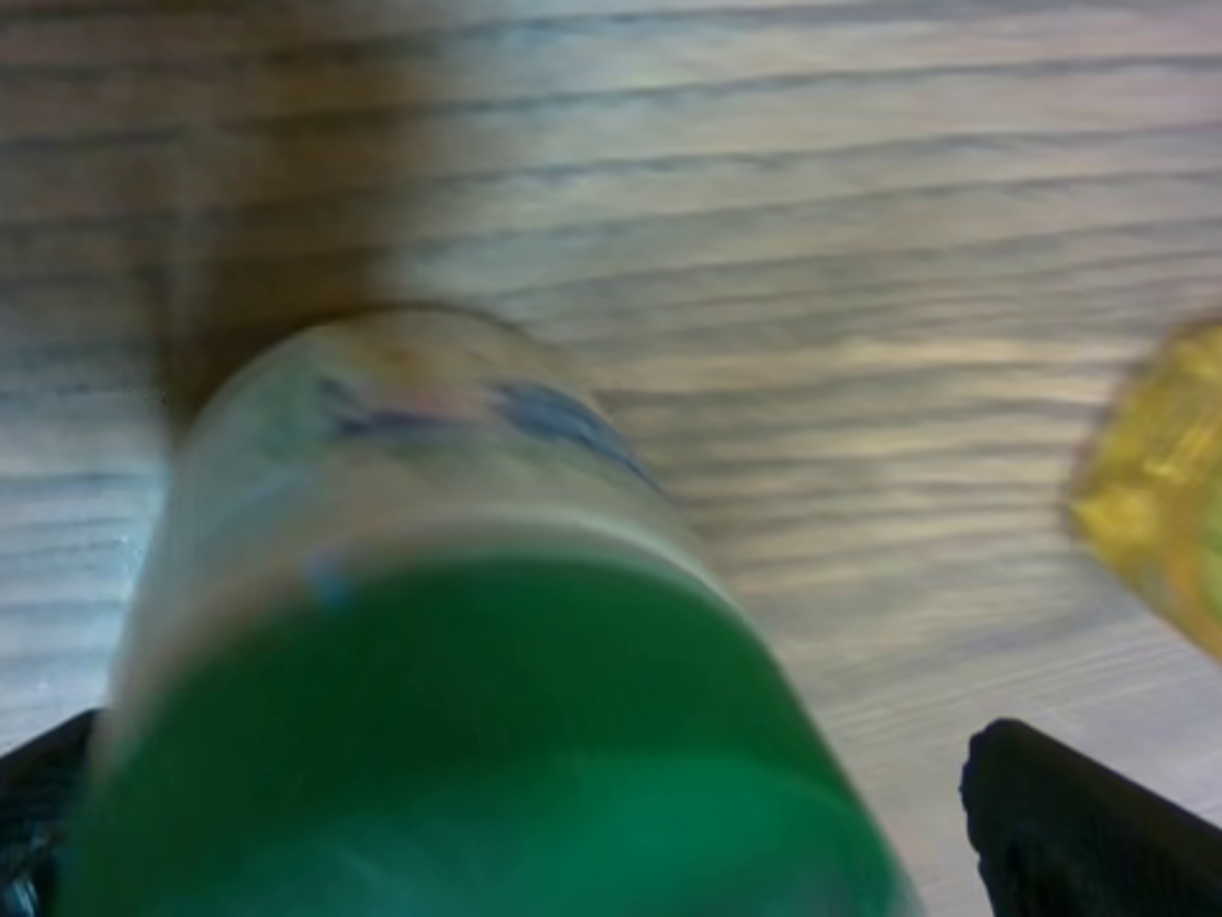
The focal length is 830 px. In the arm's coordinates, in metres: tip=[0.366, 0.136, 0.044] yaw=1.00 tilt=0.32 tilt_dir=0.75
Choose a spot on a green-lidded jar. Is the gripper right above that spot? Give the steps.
Green-lidded jar: pixel (459, 717)
Spot straight below the gripper: (482, 526)
Error right in the picture ≈ -0.015 m
Error up in the picture ≈ 0.034 m, ignoring height (the point only appears below the landing spot because of the viewpoint)
Picture right, in the arm's axes = (cos(yaw), sin(yaw)) = (cos(1.00), sin(1.00)) = (0.540, 0.841)
Picture up, in the arm's axes = (-sin(yaw), cos(yaw)) = (-0.841, 0.540)
Move = error right × picture right + error up × picture up = -0.015 × (0.540, 0.841) + 0.034 × (-0.841, 0.540) = (-0.037, 0.006) m
Goal = tip + move = (0.366, 0.136) + (-0.037, 0.006) = (0.329, 0.142) m
Distance to move = √((-0.037)² + 0.006²) = 0.037 m
Lined up (within 0.02 m)? 0.037 ≥ 0.02, so no
